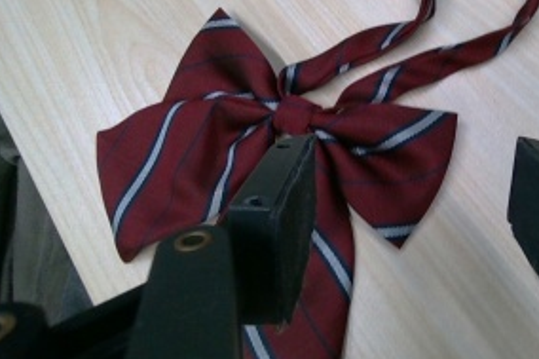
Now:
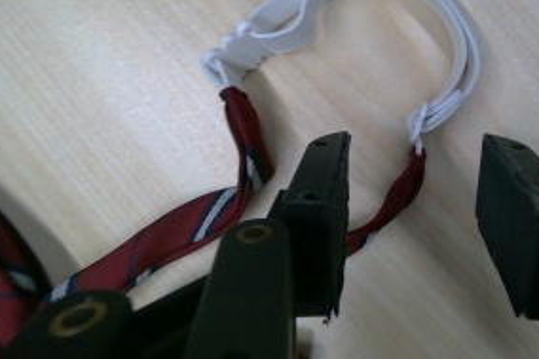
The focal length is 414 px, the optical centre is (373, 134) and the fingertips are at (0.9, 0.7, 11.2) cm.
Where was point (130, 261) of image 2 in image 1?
[335, 59]
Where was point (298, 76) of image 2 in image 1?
out of view
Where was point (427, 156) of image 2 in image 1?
out of view
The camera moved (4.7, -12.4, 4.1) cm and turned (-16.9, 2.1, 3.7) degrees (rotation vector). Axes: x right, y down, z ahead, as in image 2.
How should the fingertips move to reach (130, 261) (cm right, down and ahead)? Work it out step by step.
In image 1: (335, 59)
Lens distortion: small
With the camera's turn undone = (335, 59) rotated by (16.9, -2.1, -3.7) degrees = (305, -76)
Parallax in y = -76 − 261 = -337 px
Pixels from centre = -76 − 134 = -210 px
Depth = (focal length × move down − pixels from centre × move ahead) ÷ parallax = (414 × (-12.4) − (-210) × 4.1) ÷ (-337) = (-5133.6 − (-861)) ÷ (-337) = -4272.6 ÷ (-337) = 12.7 cm
Right of the camera = (x − centre x) × depth ÷ focal length = (130 − 373) × 12.7 ÷ 414 = -7.5 cm
Down from the camera = (y − centre y) × depth ÷ focal length = (261 − 134) × 12.7 ÷ 414 = 3.9 cm
Offset = (right, down, depth) − fingertips = (-7.5, 3.9, 12.7) − (0.9, 0.7, 11.2) = (-8.4, 3.2, 1.5) cm
Would closing now pinch that exact spot? no
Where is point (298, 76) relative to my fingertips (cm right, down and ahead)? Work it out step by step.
In image 1: out of view, so can't triangulate
Estimated depth ≈ 12.9 cm
Right of the camera = (x − centre x) × depth ÷ focal length = (298 − 373) × 12.9 ÷ 414 = -2.3 cm
Down from the camera = (y − centre y) × depth ÷ focal length = (76 − 134) × 12.9 ÷ 414 = -1.8 cm
Offset = (right, down, depth) − fingertips = (-2.3, -1.8, 12.9) − (0.9, 0.7, 11.2) = (-3.2, -2.5, 1.7) cm
Would closing now pinch that exact spot? no
